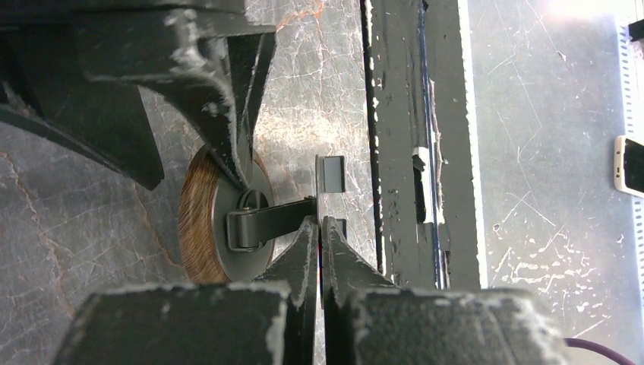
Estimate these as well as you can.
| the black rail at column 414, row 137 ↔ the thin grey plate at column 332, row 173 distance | 17.7 cm |
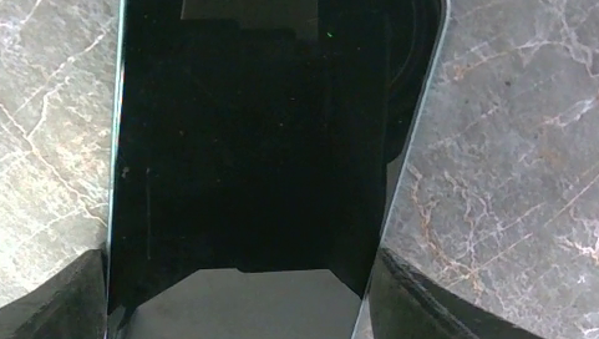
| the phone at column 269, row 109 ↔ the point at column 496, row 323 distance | 6.9 cm |
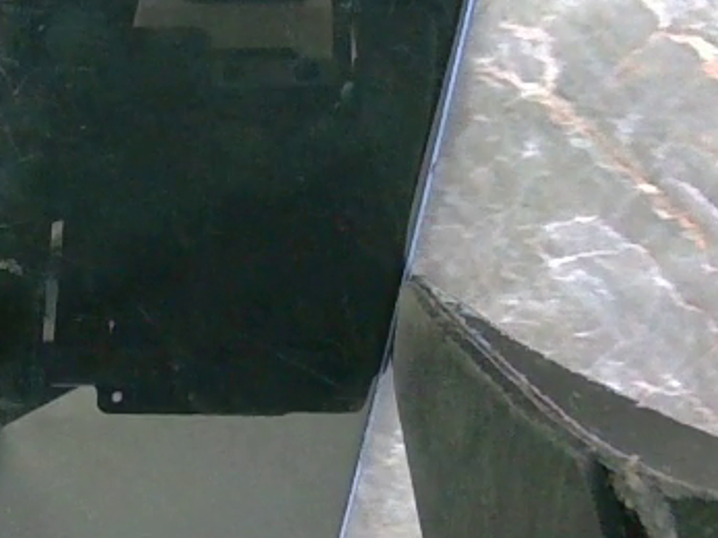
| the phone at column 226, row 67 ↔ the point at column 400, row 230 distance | 3.9 cm |
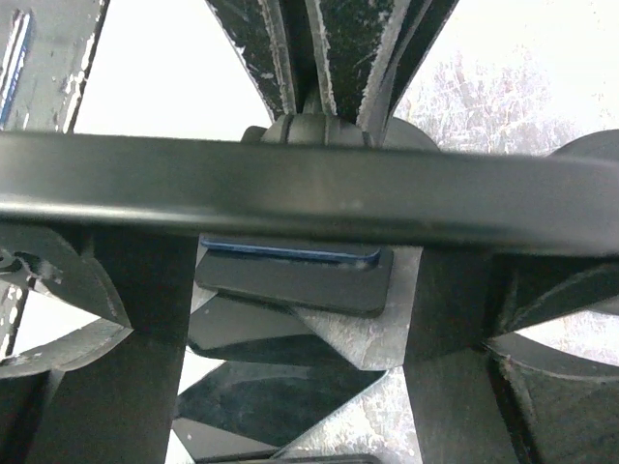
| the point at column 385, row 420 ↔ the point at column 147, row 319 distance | 21.9 cm |
